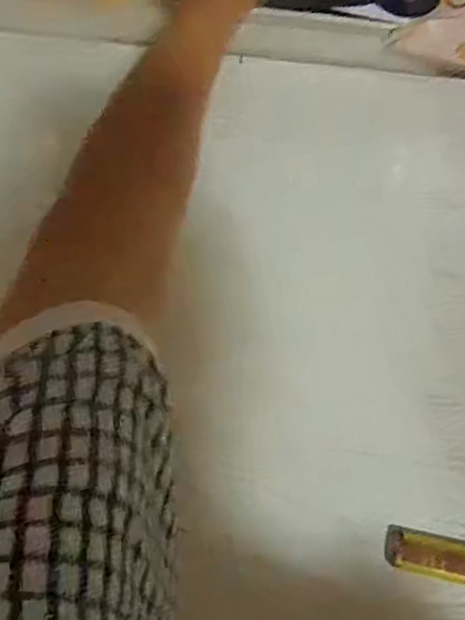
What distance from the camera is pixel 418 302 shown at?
475mm

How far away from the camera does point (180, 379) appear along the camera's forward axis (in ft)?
1.455

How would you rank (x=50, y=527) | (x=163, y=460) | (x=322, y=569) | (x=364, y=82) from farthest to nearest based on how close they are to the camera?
(x=364, y=82) → (x=322, y=569) → (x=163, y=460) → (x=50, y=527)

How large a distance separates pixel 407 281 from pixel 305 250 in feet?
0.304

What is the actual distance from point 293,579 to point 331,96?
1.408 ft

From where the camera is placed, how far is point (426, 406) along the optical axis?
0.442 metres

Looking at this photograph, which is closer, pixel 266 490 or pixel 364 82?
pixel 266 490

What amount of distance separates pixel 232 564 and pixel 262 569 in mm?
22

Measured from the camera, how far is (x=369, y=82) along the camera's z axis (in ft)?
1.831

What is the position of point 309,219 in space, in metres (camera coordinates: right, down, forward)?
(0.071, -0.083, 0.523)

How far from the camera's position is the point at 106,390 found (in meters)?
0.211

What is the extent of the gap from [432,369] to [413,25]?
29.5cm

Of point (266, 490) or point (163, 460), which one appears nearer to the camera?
point (163, 460)

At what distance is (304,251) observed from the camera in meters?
0.505

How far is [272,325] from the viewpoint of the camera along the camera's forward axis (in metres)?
0.472

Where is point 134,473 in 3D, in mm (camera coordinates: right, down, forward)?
(-34, 58, 212)

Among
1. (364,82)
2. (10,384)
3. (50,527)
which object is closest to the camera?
(50,527)

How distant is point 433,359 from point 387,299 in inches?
2.48

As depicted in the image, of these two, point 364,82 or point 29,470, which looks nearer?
point 29,470

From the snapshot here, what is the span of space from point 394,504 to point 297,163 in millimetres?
316

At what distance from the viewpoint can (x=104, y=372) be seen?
0.702ft

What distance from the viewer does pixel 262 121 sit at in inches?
21.41

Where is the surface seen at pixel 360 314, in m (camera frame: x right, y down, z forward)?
(0.107, 0.004, 0.475)
